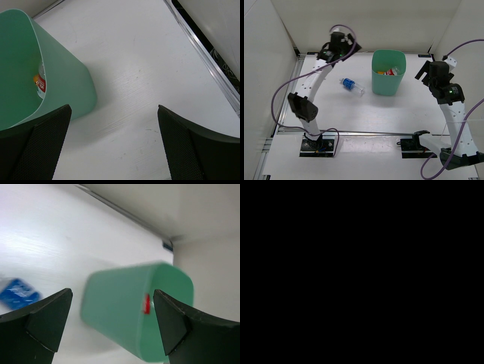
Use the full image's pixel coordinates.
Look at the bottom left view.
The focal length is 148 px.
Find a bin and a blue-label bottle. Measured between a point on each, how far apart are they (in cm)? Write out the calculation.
Bin: pixel (120, 307), depth ≈ 30.3 cm
Blue-label bottle: pixel (17, 294), depth ≈ 30.6 cm
Gap in the image plane ≈ 21.7 cm
Depth gap = 30.6 - 30.3 = 0.3 cm
Straight-line distance = √(gap in the image plane² + depth gap²) = √(21.7² + 0.3²) = 21.7 cm
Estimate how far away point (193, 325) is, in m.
0.071
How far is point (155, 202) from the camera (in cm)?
54.2
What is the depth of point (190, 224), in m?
0.667
